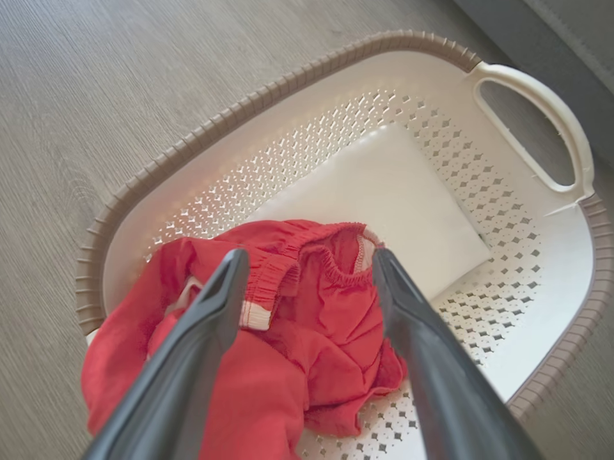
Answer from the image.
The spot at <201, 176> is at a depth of 0.20 m.
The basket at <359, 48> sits 0.20 m from the camera.
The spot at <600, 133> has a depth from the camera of 0.30 m.
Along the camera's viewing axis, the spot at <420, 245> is 0.30 m out.
